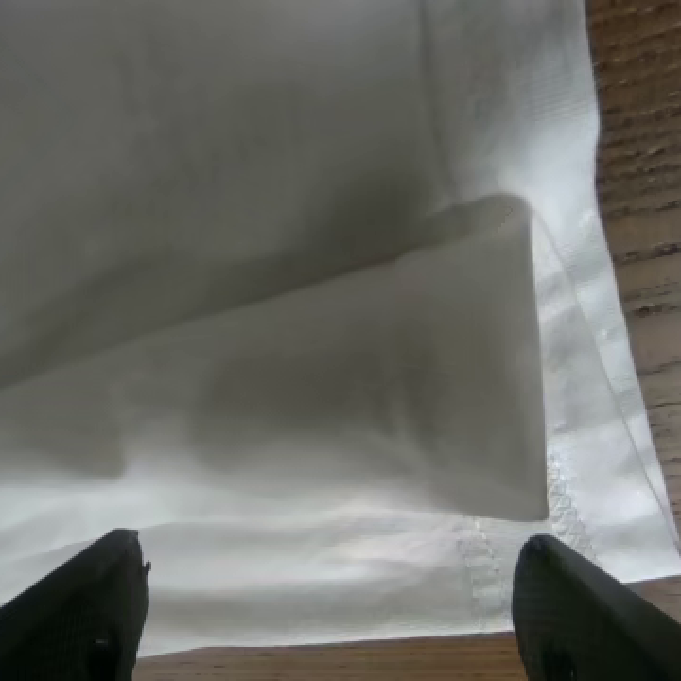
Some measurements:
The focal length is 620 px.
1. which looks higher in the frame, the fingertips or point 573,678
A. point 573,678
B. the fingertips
B
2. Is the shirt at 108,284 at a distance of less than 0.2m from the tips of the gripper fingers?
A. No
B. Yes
B
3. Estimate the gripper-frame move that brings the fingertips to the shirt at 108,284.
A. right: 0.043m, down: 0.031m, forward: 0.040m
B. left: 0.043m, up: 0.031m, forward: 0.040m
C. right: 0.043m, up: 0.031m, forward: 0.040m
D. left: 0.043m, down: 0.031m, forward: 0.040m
B
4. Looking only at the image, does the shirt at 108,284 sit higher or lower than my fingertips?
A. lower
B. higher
B
